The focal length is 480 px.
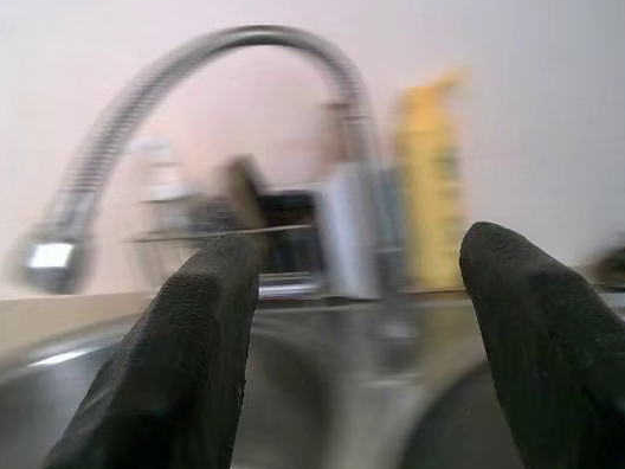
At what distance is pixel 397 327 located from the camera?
0.38 metres

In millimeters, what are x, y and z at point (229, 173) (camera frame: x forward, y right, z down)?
(459, -80, -59)

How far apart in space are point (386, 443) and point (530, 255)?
0.724ft

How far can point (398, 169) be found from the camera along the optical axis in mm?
425

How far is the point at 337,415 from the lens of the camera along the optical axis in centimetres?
30.8

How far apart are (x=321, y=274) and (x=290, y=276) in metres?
0.03

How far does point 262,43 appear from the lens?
1.119 feet

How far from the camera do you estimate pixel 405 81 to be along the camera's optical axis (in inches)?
17.19

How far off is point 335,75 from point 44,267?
23.4cm

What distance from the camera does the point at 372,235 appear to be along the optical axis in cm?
37.4

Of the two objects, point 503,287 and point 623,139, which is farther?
point 623,139

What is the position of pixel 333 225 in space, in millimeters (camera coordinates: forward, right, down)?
(439, 19, -9)

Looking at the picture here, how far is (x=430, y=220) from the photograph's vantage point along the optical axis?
1.380 ft

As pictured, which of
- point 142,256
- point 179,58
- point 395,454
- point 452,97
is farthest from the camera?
point 142,256

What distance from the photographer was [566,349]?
6.1cm

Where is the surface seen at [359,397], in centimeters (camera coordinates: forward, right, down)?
(32.3, 3.1, 10.8)

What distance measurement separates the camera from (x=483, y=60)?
414 millimetres

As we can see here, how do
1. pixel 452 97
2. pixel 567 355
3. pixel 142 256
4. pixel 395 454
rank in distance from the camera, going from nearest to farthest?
1. pixel 567 355
2. pixel 395 454
3. pixel 452 97
4. pixel 142 256

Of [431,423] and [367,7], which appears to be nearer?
[431,423]

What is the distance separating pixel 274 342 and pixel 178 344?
0.37 meters

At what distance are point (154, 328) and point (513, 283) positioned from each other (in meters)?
0.06

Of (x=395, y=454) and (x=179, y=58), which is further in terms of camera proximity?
(x=179, y=58)

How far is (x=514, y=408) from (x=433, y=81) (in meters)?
0.39
